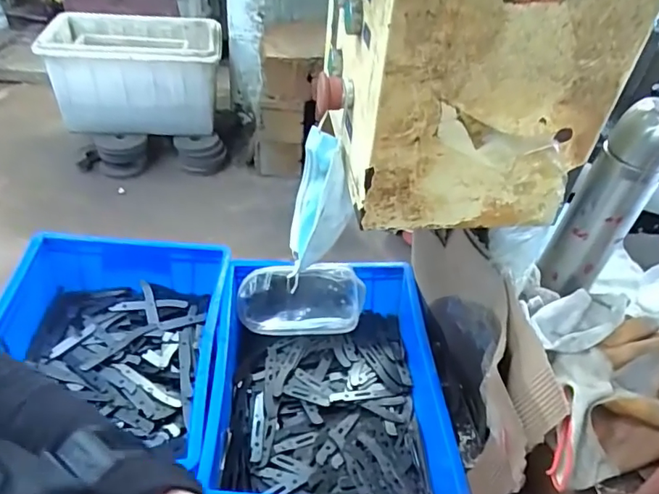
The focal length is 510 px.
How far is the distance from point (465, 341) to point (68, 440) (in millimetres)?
511

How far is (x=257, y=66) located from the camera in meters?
2.176

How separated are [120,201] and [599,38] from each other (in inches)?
78.92

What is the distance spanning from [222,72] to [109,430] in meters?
2.573

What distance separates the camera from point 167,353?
2.564 ft

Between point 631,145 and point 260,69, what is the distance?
1895mm

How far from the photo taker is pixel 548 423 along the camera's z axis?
0.444m

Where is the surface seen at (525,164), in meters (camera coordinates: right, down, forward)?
(0.169, -0.071, 0.443)

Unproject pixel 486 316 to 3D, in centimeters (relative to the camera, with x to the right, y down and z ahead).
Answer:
(18.7, 8.3, 60.7)

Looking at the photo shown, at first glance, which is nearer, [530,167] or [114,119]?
[530,167]

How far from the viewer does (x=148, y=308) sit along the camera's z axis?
832 mm

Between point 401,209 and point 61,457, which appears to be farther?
point 401,209

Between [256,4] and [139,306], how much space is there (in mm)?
1588

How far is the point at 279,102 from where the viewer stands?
1982 mm

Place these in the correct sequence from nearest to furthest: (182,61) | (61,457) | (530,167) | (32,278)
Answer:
(61,457) → (530,167) → (32,278) → (182,61)

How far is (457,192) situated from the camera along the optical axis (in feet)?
1.506

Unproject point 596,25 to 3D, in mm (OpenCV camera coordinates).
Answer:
(192, -159, 374)

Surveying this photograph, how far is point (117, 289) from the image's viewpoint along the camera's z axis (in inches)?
33.63

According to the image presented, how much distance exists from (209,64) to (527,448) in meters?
1.846

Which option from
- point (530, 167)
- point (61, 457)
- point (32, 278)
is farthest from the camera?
point (32, 278)

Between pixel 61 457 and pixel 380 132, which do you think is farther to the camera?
pixel 380 132

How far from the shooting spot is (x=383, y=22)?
14.75 inches

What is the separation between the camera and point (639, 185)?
1.681 ft
